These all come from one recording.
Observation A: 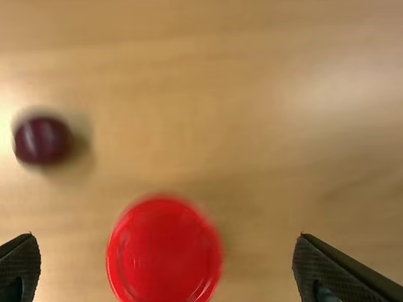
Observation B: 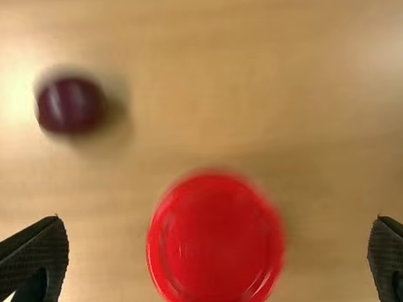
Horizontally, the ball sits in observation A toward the left.
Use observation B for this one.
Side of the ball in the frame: left.
